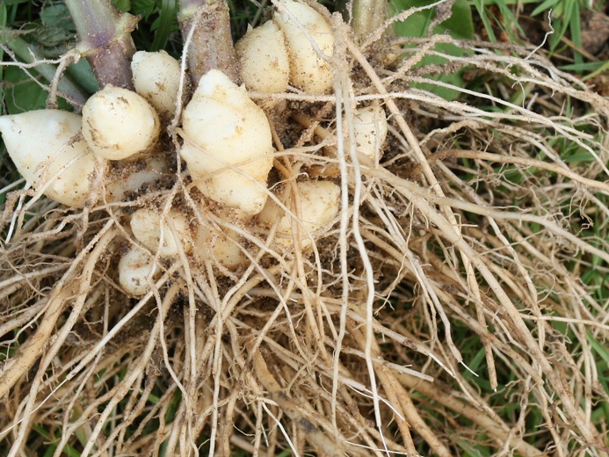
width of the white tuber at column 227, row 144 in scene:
4.0cm
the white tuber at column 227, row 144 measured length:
6.2cm
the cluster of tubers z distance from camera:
49.8cm
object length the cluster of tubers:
16.0cm
